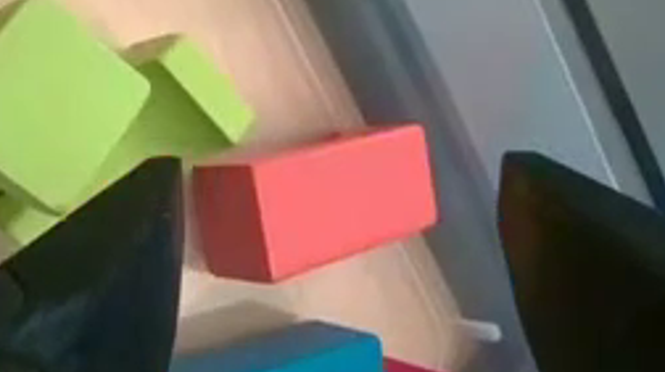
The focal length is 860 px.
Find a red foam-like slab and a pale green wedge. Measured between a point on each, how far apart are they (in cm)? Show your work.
Red foam-like slab: pixel (312, 201), depth ≈ 21.3 cm
Pale green wedge: pixel (40, 104), depth ≈ 14.7 cm
Difference in the image plane ≈ 5.8 cm
Depth difference = 21.3 − 14.7 = 6.6 cm
Straight-line distance = √(difference in the image plane² + depth difference²) = √(5.8² + 6.6²) = 8.8 cm
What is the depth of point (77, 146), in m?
0.15
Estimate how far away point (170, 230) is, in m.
0.09
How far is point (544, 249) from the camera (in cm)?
9.2
